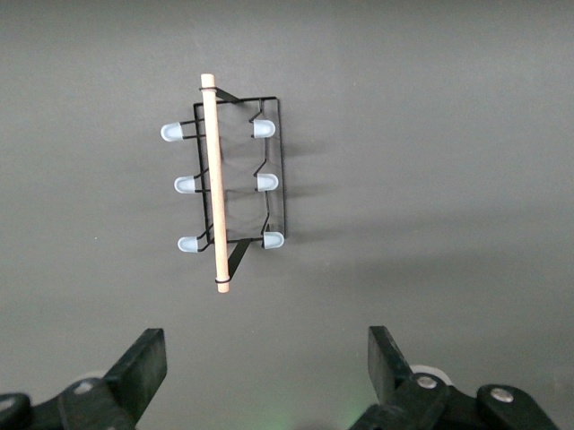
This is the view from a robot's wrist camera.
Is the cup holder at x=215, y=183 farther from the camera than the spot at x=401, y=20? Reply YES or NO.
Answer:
NO
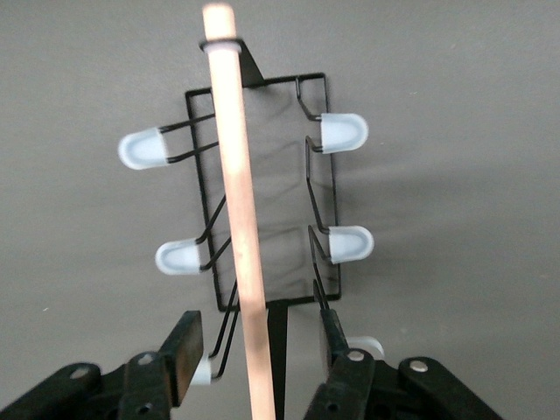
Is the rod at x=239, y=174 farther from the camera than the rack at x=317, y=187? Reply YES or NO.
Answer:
NO
